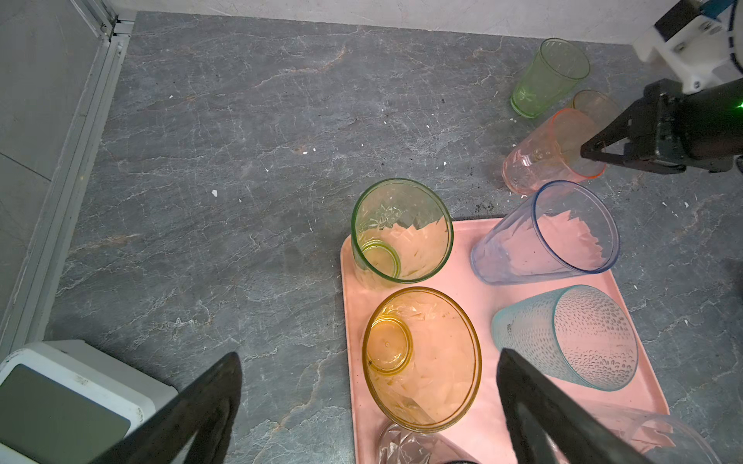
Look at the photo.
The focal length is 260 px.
<question>How much jaw opening does the green tumbler require? Give it in cm.</question>
<answer>7.4</answer>
<question>Estimate the true distance between the green tumbler at column 548, row 76 and the bench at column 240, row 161. Give it in cm.</question>
<answer>47.4</answer>
